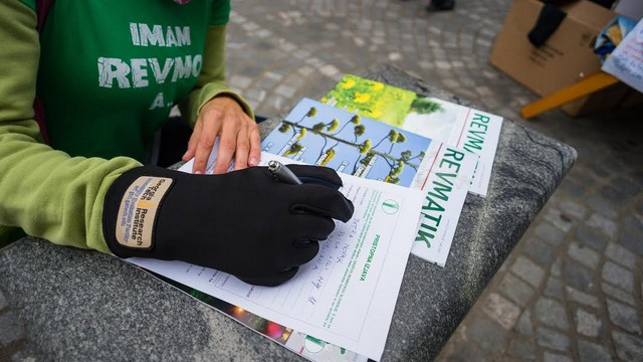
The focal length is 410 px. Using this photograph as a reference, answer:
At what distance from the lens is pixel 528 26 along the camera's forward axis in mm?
2518

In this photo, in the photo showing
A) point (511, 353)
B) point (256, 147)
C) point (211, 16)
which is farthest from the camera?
point (511, 353)

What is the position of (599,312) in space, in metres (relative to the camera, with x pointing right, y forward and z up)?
(1.02, 1.53, -0.48)

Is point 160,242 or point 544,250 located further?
point 544,250

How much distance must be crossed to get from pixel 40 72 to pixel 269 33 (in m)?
2.27

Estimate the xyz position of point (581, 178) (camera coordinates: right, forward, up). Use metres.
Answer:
(1.30, 2.07, 0.01)

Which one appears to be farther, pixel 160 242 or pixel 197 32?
pixel 197 32

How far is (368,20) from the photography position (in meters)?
3.14

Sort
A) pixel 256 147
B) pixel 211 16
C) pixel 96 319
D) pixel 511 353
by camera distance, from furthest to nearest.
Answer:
pixel 511 353 → pixel 211 16 → pixel 256 147 → pixel 96 319

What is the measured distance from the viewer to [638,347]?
1.43m

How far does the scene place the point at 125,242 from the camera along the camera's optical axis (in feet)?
1.79

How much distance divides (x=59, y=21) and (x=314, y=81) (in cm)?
185

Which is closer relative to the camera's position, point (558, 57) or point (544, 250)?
point (544, 250)

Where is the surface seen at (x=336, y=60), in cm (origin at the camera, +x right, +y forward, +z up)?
(9, 268, 78)

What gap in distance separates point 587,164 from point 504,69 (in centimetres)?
90

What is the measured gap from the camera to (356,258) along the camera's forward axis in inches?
23.9

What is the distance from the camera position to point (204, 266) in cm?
57

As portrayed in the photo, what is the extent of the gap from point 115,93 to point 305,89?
5.53 feet

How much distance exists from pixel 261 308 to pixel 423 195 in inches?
13.3

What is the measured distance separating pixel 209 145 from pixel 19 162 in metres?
0.30

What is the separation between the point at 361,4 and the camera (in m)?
3.33

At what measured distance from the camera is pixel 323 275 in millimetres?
585

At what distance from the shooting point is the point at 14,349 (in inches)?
48.5
